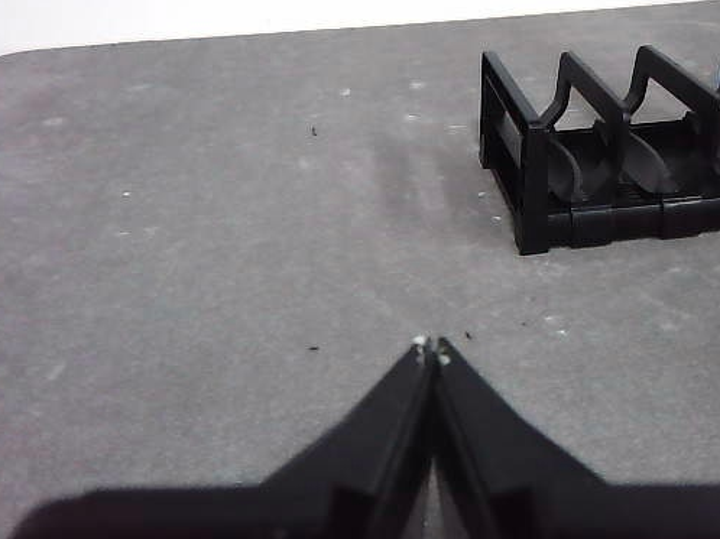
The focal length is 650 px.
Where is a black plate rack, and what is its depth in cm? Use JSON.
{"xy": [615, 179], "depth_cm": 36.9}
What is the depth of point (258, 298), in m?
0.337
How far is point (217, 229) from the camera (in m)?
0.393
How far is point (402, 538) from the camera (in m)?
0.094
